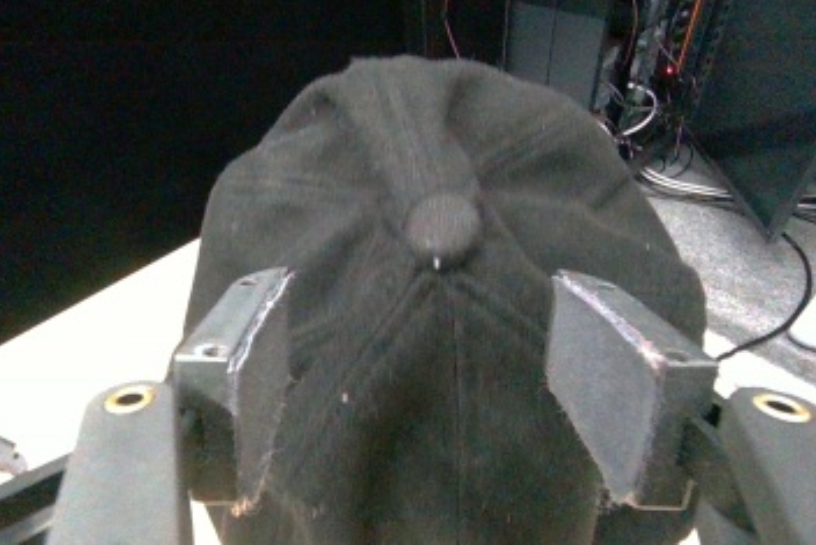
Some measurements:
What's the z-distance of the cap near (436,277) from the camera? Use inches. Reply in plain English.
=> The distance between the lens and the cap near (436,277) is 5.1 inches.
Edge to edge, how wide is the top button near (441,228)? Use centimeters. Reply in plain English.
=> The estimated width of the top button near (441,228) is 1.9 centimeters.
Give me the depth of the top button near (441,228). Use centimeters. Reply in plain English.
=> The top button near (441,228) is at a depth of 13.0 centimeters.
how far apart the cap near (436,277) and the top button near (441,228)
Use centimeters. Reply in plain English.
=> The top button near (441,228) lies at a distance from the cap near (436,277) of about 1.3 centimeters.
